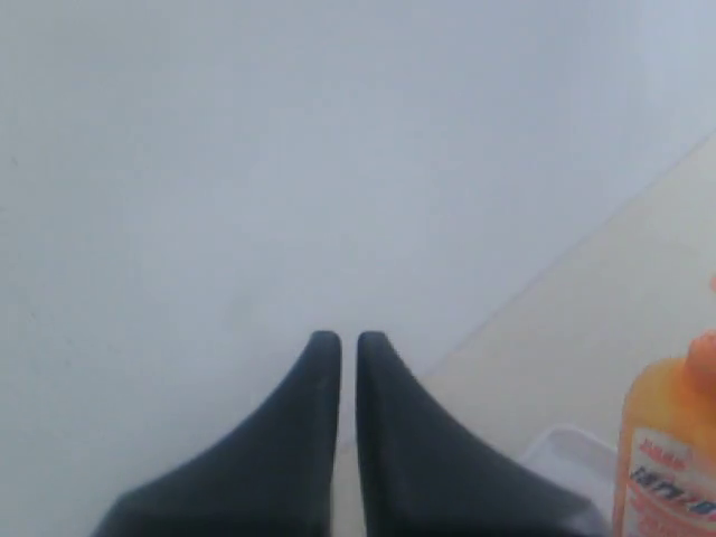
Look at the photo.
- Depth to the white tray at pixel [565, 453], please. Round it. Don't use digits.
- Fifty-seven centimetres
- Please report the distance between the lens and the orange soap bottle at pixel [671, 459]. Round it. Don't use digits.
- Thirty-four centimetres
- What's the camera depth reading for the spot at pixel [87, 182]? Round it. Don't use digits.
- Thirty-seven centimetres
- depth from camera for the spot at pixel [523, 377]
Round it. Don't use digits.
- Sixty-seven centimetres
